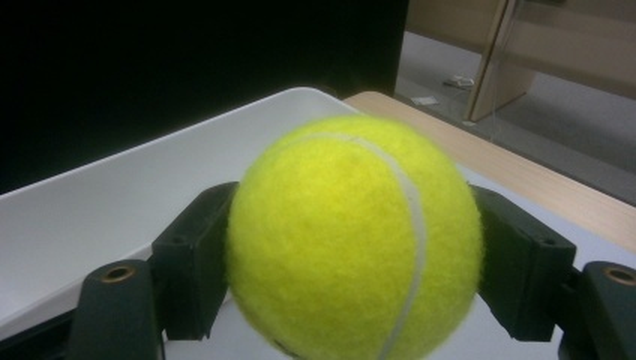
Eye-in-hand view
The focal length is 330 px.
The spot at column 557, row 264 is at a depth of 67 millimeters.
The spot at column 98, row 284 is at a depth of 60 millimeters.
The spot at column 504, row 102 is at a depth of 1772 millimeters.
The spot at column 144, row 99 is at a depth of 1040 millimeters.
